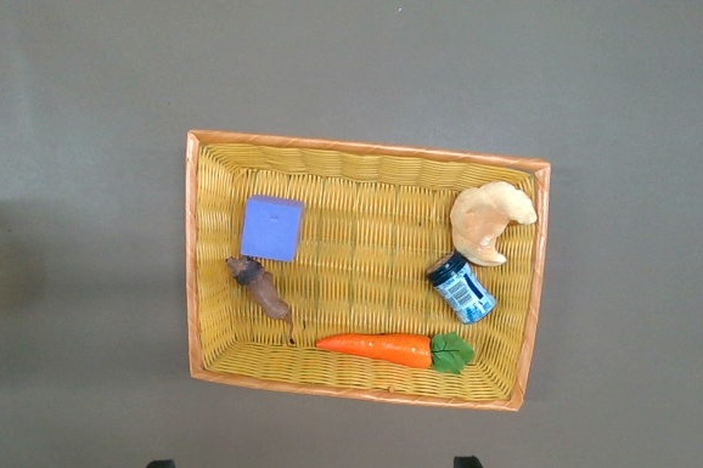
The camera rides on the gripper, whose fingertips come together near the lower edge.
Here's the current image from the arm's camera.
how far sideways is the purple block seen at (274, 219) from the tool tip
(Unit: m)
left 0.067
Horizontally speaking, is the carrot seen at (446, 353) right of the tool tip?
Yes
Does the end effector have to travel left to line up with the yellow wicker tray seen at (376, 227)?
No
What's the forward offset of the carrot seen at (446, 353) from the fingertips along the tool axis? (Unit: m)
0.396
